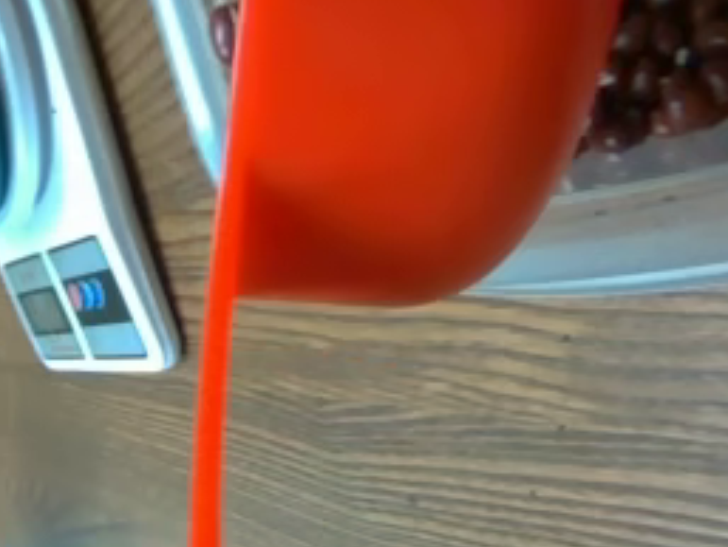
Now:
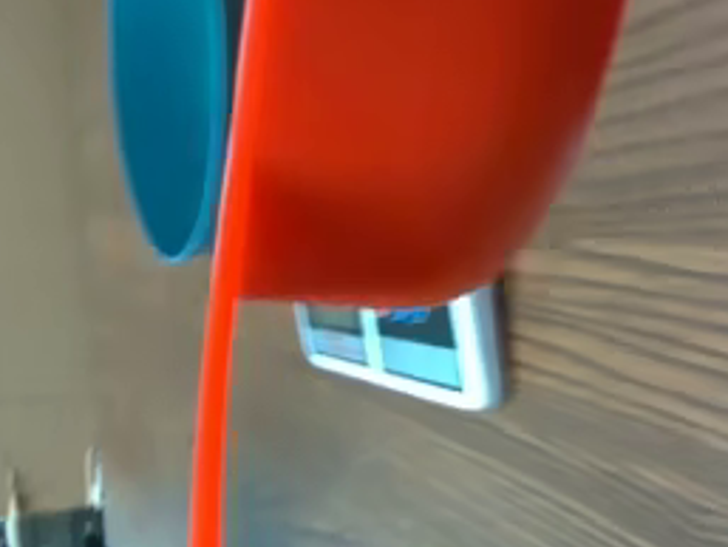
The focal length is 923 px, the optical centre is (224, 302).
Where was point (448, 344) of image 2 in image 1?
[127, 318]
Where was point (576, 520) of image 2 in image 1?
[254, 441]
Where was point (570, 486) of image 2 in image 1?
[244, 413]
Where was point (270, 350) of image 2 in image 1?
[23, 368]
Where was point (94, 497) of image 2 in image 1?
out of view
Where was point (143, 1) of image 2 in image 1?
out of view
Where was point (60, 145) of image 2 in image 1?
out of view
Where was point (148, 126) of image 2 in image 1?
out of view
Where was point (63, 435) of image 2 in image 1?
out of view
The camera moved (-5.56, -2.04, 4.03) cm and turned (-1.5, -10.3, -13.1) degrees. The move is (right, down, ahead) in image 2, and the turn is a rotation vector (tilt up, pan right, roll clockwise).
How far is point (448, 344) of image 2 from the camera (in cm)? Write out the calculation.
Match in image 1: (127, 318)
Lens distortion: small
Corrected for the turn = (127, 318) rotated by (1.5, 10.3, 13.1) degrees = (294, 291)
Shift in x = 294 - 448 = -154 px
Pixels from centre = 294 - 224 = 70 px
Depth = (focal length * move right - pixels from centre * move ahead) / shift = (923 * (-5.56) - 70 * 4.03) / (-154) = (-5131.88 - 282.1) / (-154) = -5413.98 / (-154) = 35.2 cm
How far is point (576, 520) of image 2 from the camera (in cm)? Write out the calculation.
Match in image 1: (254, 441)
Lens distortion: small
Corrected for the turn = (254, 441) rotated by (1.5, 10.3, 13.1) degrees = (391, 441)
Shift in x = 391 - 576 = -185 px
Pixels from centre = 391 - 224 = 167 px
Depth = (focal length * move right - pixels from centre * move ahead) / shift = (923 * (-5.56) - 167 * 4.03) / (-185) = (-5131.88 - 673.01) / (-185) = -5804.89 / (-185) = 31.4 cm
